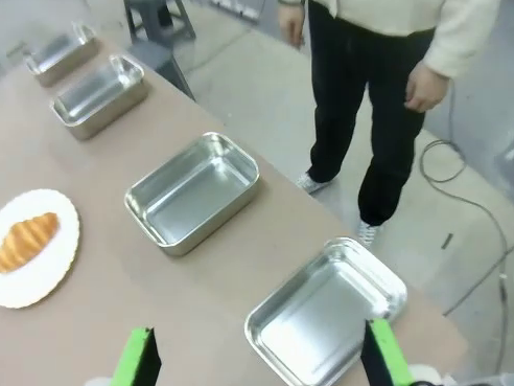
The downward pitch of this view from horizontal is 57 deg.
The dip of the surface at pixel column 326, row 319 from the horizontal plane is 1 deg.
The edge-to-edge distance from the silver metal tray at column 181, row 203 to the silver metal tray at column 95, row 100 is 19 cm.
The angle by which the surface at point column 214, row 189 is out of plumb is 89 deg.
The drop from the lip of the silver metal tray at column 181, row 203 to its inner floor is 5 cm.
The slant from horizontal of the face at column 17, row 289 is 7 deg.
